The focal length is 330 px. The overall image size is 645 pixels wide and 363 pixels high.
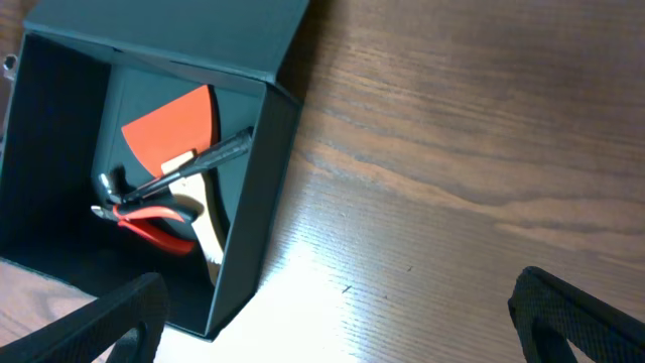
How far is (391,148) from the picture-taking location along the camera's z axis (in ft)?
0.90

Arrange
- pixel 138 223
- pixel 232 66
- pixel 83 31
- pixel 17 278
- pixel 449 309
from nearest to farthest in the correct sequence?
pixel 232 66 → pixel 83 31 → pixel 449 309 → pixel 138 223 → pixel 17 278

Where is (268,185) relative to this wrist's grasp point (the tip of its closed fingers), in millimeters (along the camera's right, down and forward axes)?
(-41, -31, 169)

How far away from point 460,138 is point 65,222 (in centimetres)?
36.9

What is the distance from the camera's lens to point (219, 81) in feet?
0.85

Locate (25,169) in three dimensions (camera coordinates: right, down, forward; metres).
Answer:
(-0.242, -0.008, 0.267)

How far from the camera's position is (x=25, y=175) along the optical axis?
0.27 meters

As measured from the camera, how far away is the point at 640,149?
240 mm

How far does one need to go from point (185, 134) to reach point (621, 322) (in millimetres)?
304

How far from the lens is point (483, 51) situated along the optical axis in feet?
0.84

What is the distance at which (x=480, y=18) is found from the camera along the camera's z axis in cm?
25.6

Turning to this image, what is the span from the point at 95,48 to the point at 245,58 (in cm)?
13.5

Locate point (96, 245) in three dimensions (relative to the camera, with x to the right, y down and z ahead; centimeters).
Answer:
(-22.0, 6.4, 31.9)

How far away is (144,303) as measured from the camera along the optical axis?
0.270 feet

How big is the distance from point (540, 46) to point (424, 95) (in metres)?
0.09

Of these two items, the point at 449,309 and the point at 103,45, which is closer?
the point at 103,45

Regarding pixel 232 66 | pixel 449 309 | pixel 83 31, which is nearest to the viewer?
pixel 232 66

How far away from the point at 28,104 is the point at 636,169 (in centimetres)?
47.0

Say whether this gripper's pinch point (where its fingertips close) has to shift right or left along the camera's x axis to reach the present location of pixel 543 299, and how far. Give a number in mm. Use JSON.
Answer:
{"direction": "right", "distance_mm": 54}

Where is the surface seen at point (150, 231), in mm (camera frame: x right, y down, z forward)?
(-159, 48, 307)

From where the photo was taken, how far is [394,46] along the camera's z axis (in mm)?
270

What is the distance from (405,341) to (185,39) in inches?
11.54

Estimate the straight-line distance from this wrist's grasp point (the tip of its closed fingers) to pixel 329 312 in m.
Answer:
0.21

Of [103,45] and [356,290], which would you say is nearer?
[103,45]

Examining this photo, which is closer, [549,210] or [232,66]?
[232,66]

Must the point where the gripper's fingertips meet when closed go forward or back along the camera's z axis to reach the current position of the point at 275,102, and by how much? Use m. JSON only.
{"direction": "forward", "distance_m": 0.135}

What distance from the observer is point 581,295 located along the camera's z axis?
0.233 ft
